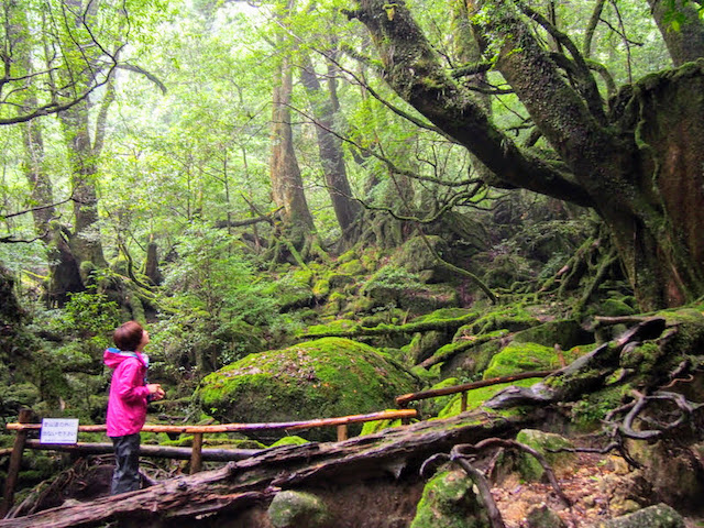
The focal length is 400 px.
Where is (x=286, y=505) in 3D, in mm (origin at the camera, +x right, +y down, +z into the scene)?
(-404, 1489, 2496)

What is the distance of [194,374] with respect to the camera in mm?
9008

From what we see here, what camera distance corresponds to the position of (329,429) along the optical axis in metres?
5.57

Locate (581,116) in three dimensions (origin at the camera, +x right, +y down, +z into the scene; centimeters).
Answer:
(317, -205, 560)

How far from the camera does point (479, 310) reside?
10156 mm

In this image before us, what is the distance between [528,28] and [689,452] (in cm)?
572

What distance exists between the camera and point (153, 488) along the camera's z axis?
105 inches

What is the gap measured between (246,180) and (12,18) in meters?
10.1

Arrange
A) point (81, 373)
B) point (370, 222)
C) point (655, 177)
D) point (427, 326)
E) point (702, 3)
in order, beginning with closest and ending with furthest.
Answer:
point (702, 3)
point (655, 177)
point (81, 373)
point (427, 326)
point (370, 222)

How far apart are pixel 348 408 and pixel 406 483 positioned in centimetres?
299

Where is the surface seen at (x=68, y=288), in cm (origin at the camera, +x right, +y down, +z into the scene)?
(-854, 75, 1220)

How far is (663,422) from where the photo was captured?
2711mm

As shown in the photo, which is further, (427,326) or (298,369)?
(427,326)

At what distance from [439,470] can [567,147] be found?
4.96 metres

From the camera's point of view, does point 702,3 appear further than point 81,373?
No

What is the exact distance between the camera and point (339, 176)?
16938 mm

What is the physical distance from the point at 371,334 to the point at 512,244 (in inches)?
218

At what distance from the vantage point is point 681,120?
210 inches

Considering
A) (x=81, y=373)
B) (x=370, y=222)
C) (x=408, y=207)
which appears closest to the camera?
(x=81, y=373)

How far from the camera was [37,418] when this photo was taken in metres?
5.13

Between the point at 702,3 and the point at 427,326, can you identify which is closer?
the point at 702,3

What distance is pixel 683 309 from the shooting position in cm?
412

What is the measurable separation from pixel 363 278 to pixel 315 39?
23.5ft
